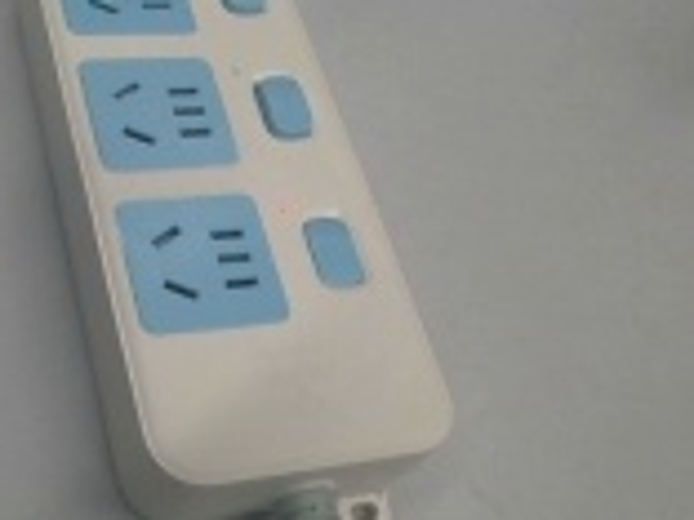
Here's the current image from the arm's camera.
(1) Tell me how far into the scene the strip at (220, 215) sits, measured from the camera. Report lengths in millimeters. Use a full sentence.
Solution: The strip at (220, 215) lies at roughly 221 millimetres from the camera.
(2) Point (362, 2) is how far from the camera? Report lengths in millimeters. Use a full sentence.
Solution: Along the camera's viewing axis, point (362, 2) is 326 millimetres out.
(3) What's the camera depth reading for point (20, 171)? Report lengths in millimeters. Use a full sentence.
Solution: Relative to the camera, point (20, 171) sits at a depth of 241 millimetres.
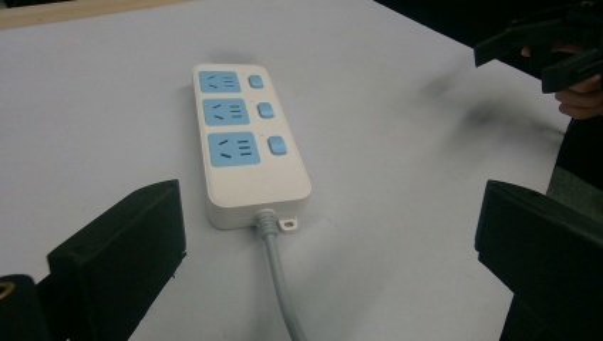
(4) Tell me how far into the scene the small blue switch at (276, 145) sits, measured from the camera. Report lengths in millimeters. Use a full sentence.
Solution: The small blue switch at (276, 145) lies at roughly 234 millimetres from the camera.
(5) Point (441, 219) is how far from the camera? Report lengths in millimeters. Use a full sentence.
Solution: Along the camera's viewing axis, point (441, 219) is 258 millimetres out.
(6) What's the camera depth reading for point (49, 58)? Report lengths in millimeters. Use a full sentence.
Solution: Relative to the camera, point (49, 58) sits at a depth of 295 millimetres.
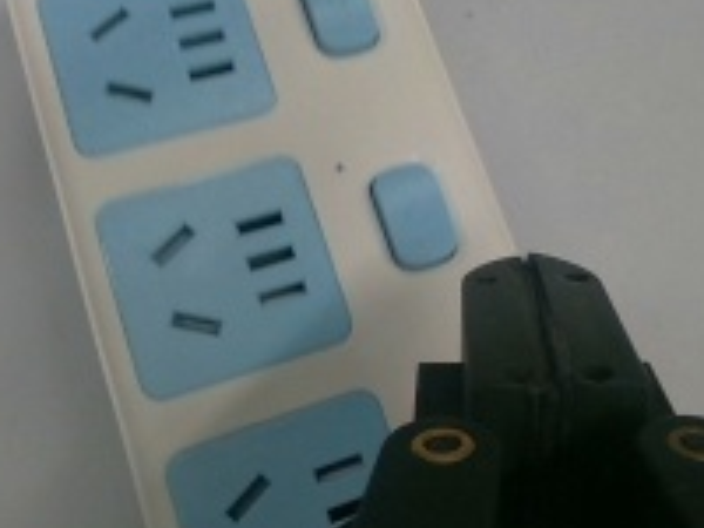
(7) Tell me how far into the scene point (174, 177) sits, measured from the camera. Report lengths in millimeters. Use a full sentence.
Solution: Point (174, 177) lies at roughly 135 millimetres from the camera.
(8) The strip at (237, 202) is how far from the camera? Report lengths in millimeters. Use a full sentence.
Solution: Along the camera's viewing axis, the strip at (237, 202) is 134 millimetres out.
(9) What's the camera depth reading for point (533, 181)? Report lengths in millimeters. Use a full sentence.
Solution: Relative to the camera, point (533, 181) sits at a depth of 167 millimetres.
